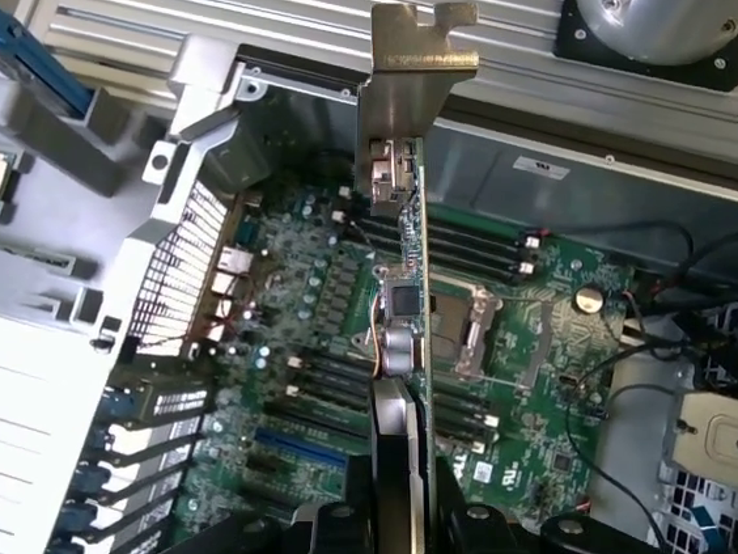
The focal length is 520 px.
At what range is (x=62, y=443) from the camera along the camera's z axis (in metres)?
0.240

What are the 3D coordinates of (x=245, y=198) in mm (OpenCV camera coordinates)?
(-95, -60, 392)

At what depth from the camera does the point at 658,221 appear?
1.043ft

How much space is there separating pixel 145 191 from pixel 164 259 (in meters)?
0.163

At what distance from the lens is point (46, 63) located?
1.172 ft

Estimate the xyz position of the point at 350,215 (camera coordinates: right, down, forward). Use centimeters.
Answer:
(-1.5, -4.8, 40.7)

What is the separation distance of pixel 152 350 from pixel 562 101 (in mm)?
385

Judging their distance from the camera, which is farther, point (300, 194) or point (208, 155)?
point (300, 194)

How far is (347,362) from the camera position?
0.390 m

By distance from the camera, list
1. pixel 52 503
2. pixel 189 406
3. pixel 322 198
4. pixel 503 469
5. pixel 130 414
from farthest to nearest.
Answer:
1. pixel 322 198
2. pixel 503 469
3. pixel 189 406
4. pixel 130 414
5. pixel 52 503

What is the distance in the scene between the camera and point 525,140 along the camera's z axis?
10.23 inches

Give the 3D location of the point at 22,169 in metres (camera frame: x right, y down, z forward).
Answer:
(-0.295, -0.092, 0.430)

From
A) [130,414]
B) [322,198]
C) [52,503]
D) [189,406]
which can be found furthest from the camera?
[322,198]

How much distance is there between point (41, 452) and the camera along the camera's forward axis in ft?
1.330

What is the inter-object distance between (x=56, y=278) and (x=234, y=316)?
15.9 centimetres

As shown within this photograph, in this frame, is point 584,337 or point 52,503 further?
point 584,337

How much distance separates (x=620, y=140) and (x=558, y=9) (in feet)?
0.902

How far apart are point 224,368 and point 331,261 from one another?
0.117 metres

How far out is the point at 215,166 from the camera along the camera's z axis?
318 millimetres

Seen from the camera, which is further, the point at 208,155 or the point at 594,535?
the point at 208,155

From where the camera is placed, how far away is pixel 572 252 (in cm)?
40.1

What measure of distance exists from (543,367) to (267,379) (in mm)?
208

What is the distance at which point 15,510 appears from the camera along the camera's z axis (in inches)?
15.68
